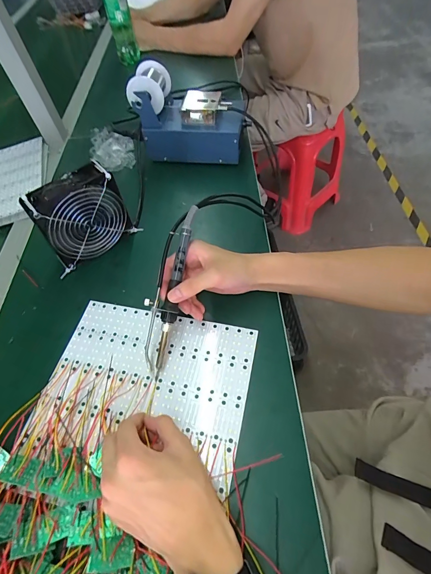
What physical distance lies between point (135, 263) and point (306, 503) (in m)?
0.376

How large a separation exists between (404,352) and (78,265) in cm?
113.4

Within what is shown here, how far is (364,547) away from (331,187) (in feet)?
4.667

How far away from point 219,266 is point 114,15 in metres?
0.857

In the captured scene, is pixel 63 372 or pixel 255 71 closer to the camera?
pixel 63 372

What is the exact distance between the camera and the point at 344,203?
1.503 m

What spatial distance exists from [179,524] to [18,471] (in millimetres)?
188

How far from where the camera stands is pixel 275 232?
147.0 cm

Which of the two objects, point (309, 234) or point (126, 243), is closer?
point (126, 243)

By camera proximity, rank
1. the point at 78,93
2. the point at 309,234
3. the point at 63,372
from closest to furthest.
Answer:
the point at 63,372 < the point at 78,93 < the point at 309,234

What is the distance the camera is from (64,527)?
0.967ft

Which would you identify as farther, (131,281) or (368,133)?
(368,133)

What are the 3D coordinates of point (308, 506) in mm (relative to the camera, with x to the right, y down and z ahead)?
(90, 215, 311)

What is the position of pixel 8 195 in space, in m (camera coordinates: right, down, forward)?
(-0.383, -0.170, 0.592)

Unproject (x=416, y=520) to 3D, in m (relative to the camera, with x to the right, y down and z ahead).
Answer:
(0.229, 0.267, 0.364)

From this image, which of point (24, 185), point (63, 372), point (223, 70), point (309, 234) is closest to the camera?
point (63, 372)

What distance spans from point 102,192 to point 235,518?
0.416 meters

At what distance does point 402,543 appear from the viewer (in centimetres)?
35.4

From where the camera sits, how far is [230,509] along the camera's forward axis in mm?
305

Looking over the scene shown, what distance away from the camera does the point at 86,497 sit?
304 millimetres

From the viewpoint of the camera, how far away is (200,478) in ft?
0.901

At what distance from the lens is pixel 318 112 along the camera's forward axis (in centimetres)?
108.7

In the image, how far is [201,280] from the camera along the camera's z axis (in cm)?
37.5
